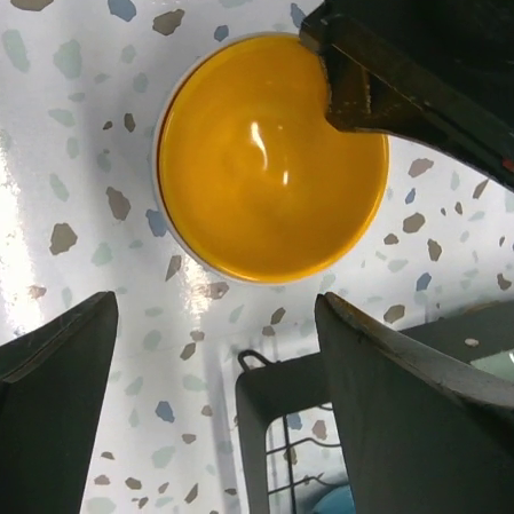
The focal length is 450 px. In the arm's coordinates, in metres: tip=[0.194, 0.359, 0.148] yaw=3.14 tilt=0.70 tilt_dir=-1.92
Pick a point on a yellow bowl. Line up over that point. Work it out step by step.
Yellow bowl: pixel (269, 192)
Where the gripper would land: (155, 227)
Offset right in the image ≈ 0.058 m
Offset up in the image ≈ 0.023 m
Image right, in the arm's axes = (cos(yaw), sin(yaw)) = (cos(3.14), sin(3.14)) = (-1.000, 0.002)
Image up, in the arm's axes = (-sin(yaw), cos(yaw)) = (-0.002, -1.000)
Move = offset right * image right + offset up * image up = 0.058 * (-1.000, 0.002) + 0.023 * (-0.002, -1.000) = (-0.058, -0.023) m
Goal = tip + move = (0.194, 0.359) + (-0.058, -0.023) = (0.136, 0.336) m
Length of the move = sqrt((-0.058)^2 + (-0.023)^2) = 0.062 m
Lined up already (within 0.02 m)? 0.062 >= 0.02, so no
